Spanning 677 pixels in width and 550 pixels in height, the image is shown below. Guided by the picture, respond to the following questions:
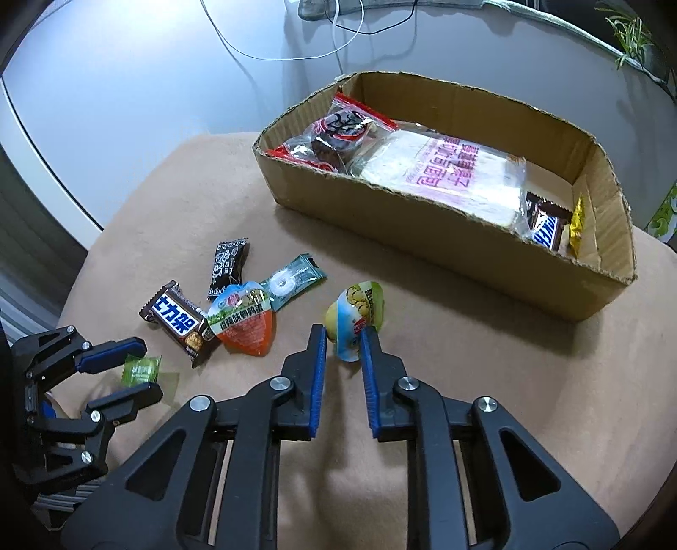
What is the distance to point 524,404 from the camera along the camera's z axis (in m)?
0.106

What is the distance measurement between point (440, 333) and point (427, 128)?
212 mm

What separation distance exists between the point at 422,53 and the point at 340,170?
52.5 cm

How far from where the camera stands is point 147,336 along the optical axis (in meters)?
0.164

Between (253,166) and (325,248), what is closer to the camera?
(325,248)

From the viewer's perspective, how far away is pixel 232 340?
145 mm

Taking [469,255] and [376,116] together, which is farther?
[376,116]

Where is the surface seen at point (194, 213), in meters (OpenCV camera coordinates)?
(-0.150, -0.056, 0.234)

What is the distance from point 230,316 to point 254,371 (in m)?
0.037

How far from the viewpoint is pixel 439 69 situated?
430 millimetres

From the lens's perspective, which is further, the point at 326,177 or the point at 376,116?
the point at 376,116

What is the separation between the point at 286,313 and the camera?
162mm

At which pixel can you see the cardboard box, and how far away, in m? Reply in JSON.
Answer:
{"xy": [444, 237], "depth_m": 0.127}

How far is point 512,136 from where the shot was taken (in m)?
0.188

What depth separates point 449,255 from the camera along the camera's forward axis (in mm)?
140

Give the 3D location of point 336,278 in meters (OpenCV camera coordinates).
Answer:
(-0.003, 0.007, 0.170)

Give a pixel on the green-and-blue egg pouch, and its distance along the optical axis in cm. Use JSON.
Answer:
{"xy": [354, 322], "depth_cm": 11.8}

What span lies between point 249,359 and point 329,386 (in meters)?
0.053

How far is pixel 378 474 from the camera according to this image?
102 millimetres

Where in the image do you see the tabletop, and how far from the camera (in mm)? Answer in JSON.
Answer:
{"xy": [487, 381], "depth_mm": 119}
